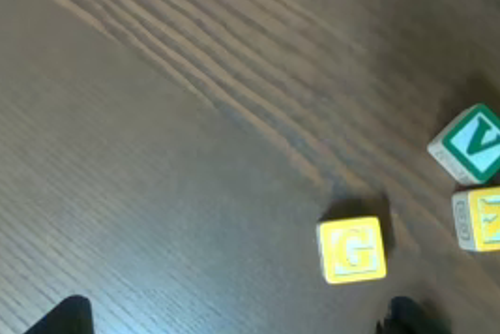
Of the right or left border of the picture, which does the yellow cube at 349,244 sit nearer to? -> Right.
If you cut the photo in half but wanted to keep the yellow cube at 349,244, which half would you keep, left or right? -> Right.
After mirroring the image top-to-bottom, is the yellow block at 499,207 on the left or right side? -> Right.
